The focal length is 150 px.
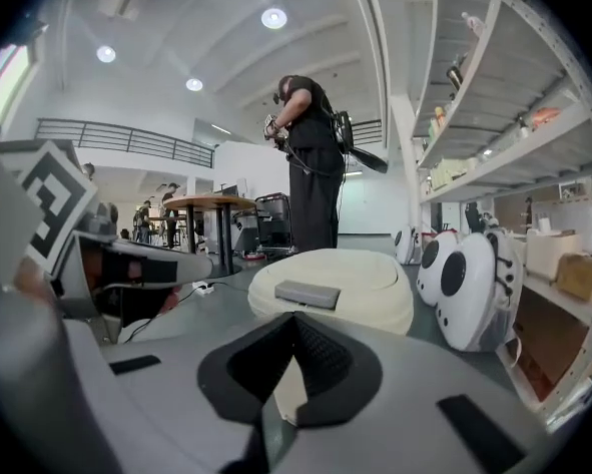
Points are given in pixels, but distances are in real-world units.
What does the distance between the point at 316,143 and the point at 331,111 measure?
28.8 cm

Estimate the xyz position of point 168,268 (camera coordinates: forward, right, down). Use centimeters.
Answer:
(10.6, -11.0, 2.7)

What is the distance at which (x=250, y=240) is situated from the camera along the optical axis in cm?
210.9

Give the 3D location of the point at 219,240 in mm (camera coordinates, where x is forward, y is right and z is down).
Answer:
(1779, -956, 35)

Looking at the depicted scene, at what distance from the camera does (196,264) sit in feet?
0.44

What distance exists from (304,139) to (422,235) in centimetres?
149.1

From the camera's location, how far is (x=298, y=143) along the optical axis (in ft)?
2.69

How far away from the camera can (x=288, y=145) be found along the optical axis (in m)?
0.86

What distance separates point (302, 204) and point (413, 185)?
65.07 inches

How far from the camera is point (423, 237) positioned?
1.33 m

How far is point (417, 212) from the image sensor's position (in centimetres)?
156.4

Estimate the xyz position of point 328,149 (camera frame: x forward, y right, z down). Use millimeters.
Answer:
(810, 188, -509)

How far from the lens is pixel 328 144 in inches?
31.63

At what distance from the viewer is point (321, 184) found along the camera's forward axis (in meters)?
0.84

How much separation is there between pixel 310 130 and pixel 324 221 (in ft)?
1.81

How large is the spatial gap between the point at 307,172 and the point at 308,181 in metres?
0.05

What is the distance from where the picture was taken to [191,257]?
0.426 feet
